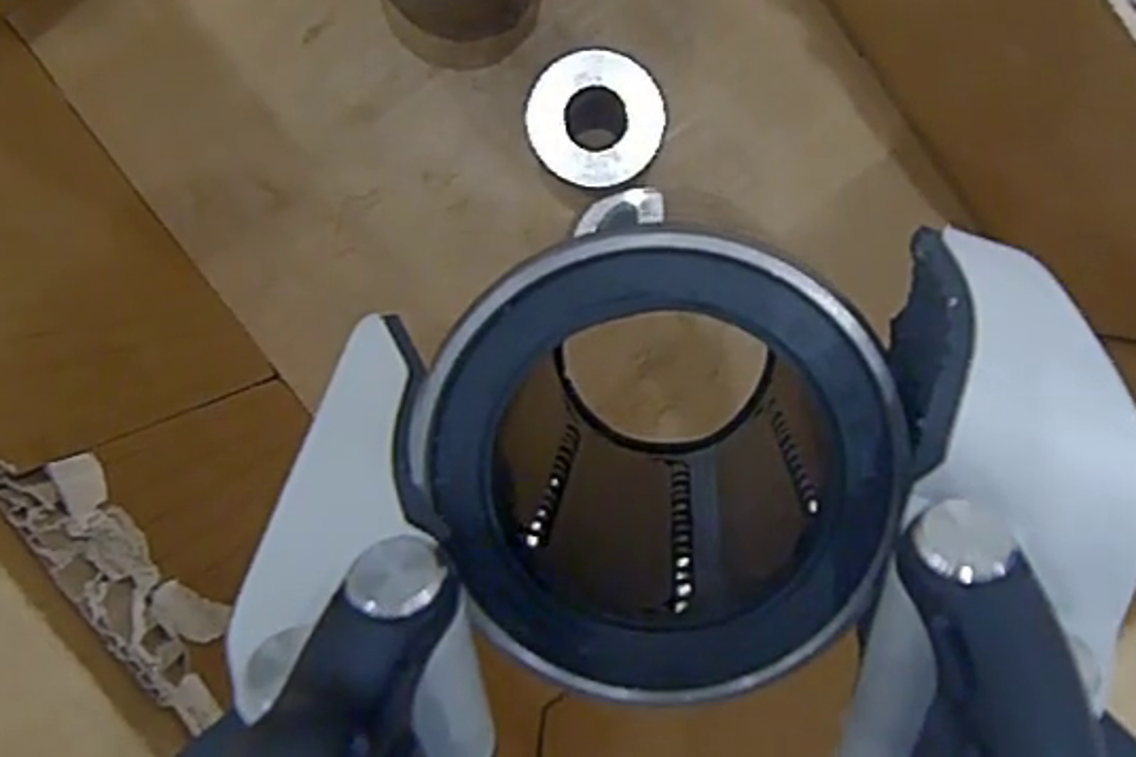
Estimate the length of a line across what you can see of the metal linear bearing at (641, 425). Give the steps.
Actual size ~ 4.9 cm
Edge pixels: (535, 259), (798, 669)
Apparent size = sqrt((798 - 535)**2 + (669 - 259)**2) = 487 px
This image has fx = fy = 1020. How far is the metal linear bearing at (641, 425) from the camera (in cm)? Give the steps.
Distance from the camera = focal length * actual size / apparent size = 1020 * 4.9 / 487 = 10.3 cm
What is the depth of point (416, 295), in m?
0.33
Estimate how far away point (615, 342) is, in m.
0.33
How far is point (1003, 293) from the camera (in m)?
0.10
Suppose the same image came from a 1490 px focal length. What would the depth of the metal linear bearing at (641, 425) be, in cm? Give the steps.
Distance from the camera = focal length * actual size / apparent size = 1490 * 4.9 / 487 = 15.0 cm
